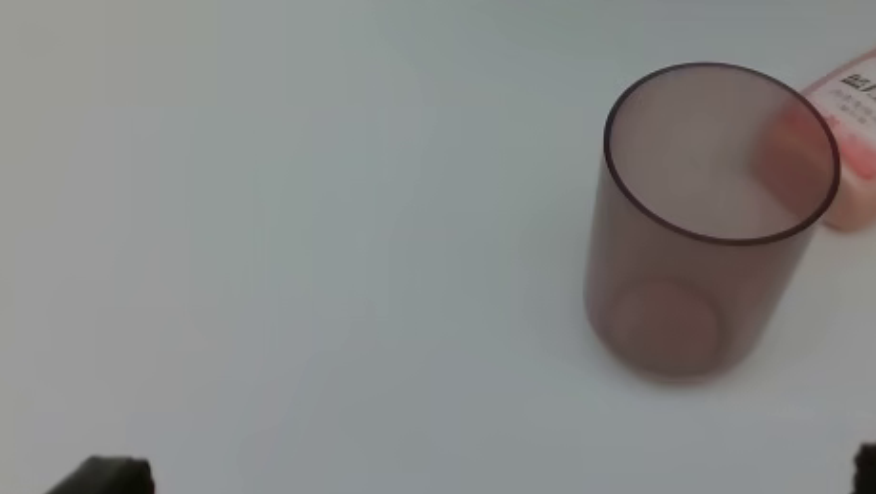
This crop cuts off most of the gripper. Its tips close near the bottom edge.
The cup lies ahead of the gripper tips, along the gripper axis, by 24.9 cm.
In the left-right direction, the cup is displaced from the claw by 7.7 cm to the right.
